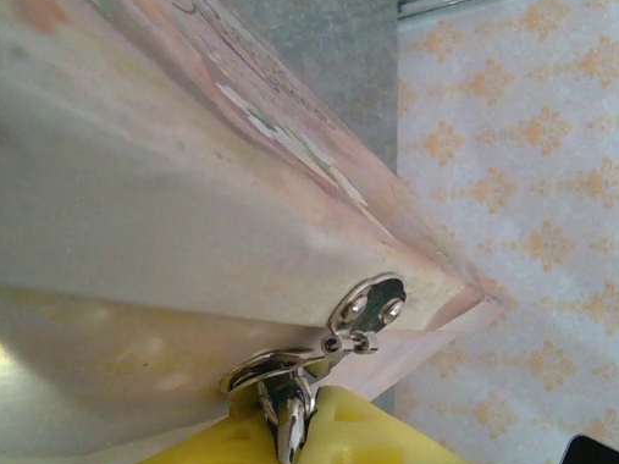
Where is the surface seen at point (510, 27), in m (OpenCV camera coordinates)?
(0.257, -0.261, 0.633)

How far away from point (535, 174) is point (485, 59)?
16.7 centimetres

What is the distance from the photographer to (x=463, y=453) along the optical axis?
0.620 m

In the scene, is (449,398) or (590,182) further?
(449,398)

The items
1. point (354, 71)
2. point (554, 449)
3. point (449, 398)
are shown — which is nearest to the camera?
point (354, 71)

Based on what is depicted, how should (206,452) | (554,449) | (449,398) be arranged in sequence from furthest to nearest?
(449,398)
(554,449)
(206,452)

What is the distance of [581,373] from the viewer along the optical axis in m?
0.565

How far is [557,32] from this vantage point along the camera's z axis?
23.86 inches

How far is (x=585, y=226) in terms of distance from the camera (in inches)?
22.64

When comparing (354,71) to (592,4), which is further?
(592,4)

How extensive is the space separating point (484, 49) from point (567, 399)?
17.69 inches

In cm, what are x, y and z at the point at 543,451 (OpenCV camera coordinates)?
(27.9, 26.2, 57.6)

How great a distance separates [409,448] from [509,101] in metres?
0.639

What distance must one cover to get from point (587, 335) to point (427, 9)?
466 millimetres

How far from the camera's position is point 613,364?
0.550 meters

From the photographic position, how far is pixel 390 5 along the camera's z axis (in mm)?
595

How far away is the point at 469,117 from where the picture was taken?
651 mm

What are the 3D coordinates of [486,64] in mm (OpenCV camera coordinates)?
(231, -219, 644)

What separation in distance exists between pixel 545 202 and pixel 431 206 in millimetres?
138

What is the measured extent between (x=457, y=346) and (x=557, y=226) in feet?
0.632

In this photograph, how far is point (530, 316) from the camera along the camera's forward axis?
23.43 inches

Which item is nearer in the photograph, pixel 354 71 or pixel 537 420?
pixel 354 71

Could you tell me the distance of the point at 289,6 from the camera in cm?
39.3
